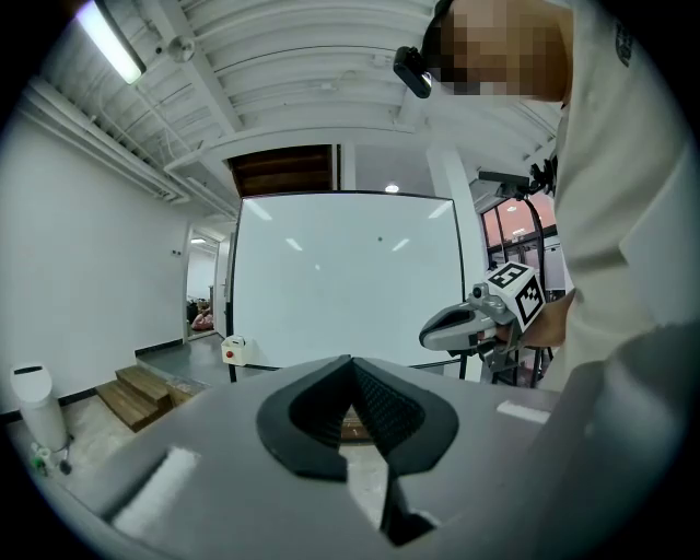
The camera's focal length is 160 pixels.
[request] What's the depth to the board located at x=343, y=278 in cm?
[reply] 75.4
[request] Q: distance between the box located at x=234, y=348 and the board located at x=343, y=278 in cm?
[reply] 58.7
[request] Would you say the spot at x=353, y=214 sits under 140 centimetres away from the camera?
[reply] yep
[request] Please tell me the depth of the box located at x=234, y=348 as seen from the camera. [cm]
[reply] 60.4
